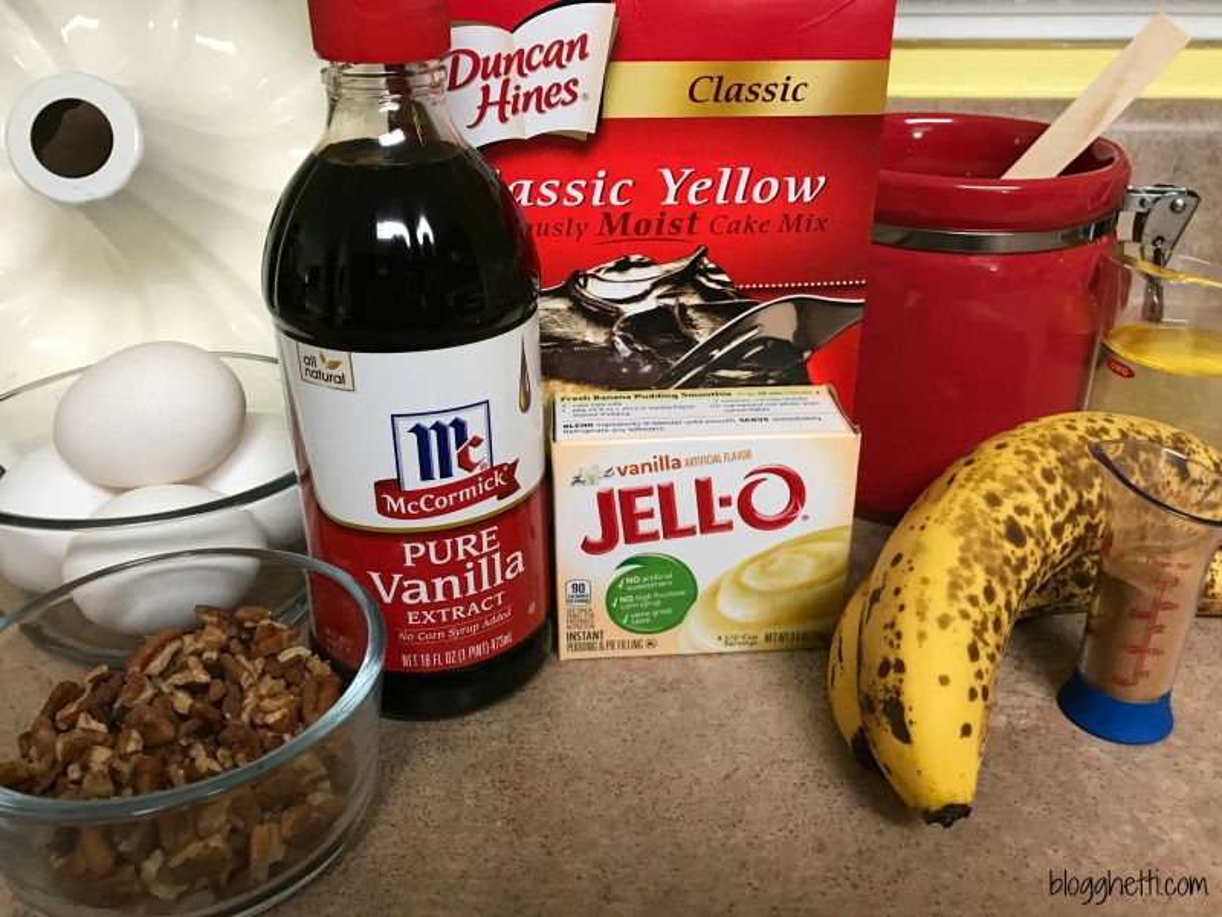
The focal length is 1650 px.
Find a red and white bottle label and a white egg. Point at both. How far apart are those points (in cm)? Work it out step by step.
Red and white bottle label: at (426, 492), depth ~ 43.1 cm
White egg: at (164, 581), depth ~ 45.8 cm
Difference in the image plane ~ 8.0 cm
Depth difference = 45.8 - 43.1 = 2.7 cm
Straight-line distance = sqrt(difference in the image plane**2 + depth difference**2) = sqrt(8.0**2 + 2.7**2) = 8.4 cm
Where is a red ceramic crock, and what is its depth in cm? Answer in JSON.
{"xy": [973, 294], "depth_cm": 50.9}
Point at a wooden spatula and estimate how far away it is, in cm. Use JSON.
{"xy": [1102, 100], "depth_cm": 52.2}
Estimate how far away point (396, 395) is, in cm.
41.5
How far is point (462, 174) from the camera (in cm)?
42.0
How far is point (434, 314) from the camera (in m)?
0.411
